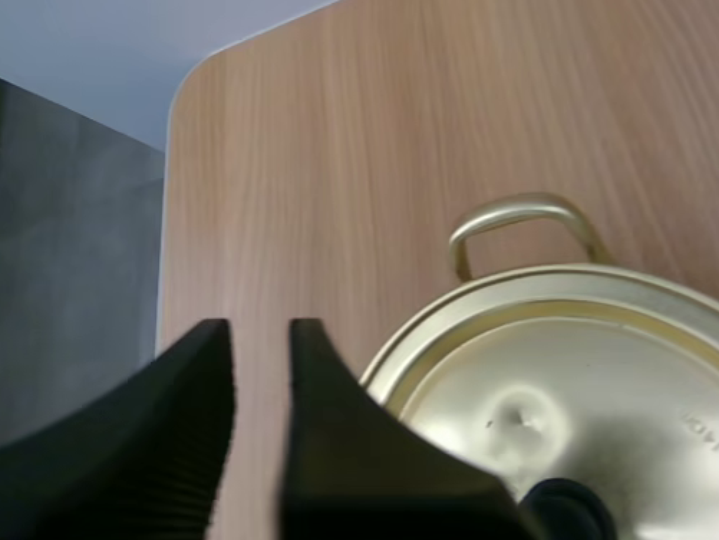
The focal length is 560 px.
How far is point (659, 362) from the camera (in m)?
0.178
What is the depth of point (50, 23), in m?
0.394
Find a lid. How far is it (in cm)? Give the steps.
Location: (609, 379)
Edges: (557, 477), (643, 274)
Size in pixels = √((643 − 557)² + (477 − 274)²) = 220 px
Physical size ≈ 7.3 cm
Depth = focal length × physical size / size in pixels = 560 × 7.3 / 220 = 18.6 cm
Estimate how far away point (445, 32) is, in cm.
34.0
